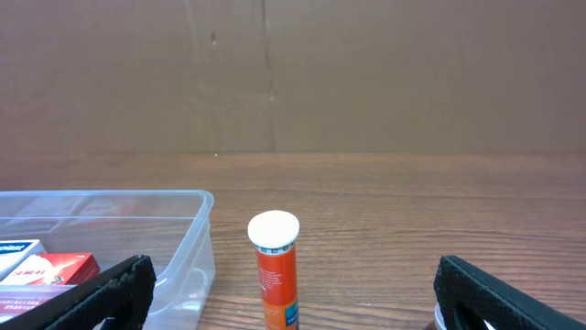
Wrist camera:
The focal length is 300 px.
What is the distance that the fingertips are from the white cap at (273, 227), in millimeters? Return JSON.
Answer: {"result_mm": 104}
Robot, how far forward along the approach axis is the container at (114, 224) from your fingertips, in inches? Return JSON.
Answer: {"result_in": 8.3}
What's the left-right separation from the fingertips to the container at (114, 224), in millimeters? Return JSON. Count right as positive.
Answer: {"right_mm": -206}
